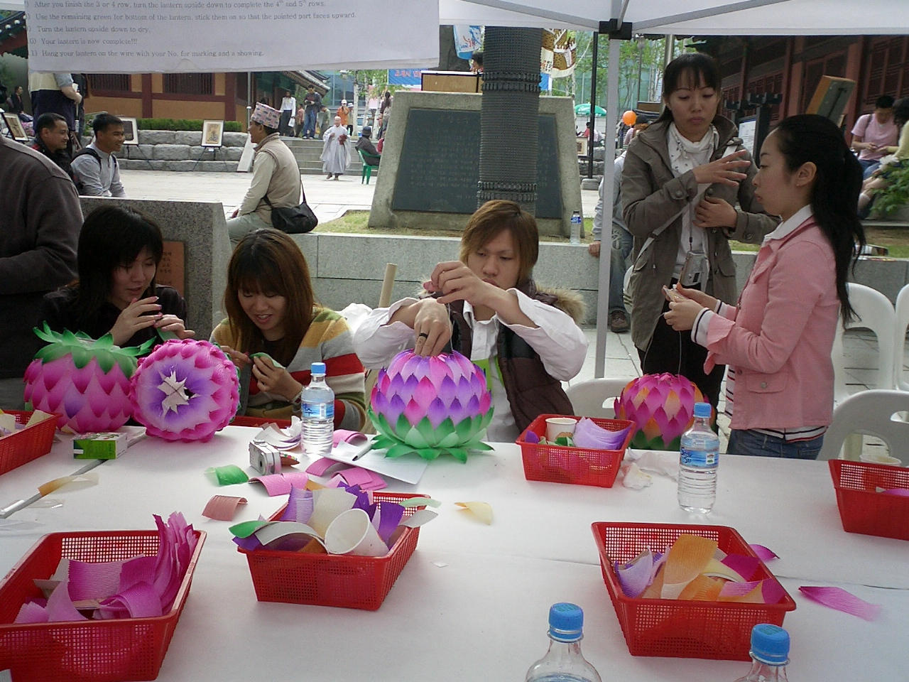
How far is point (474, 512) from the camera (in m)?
1.663
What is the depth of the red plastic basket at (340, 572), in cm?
141.5
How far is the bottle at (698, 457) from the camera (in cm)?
173.1
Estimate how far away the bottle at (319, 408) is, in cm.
204.5
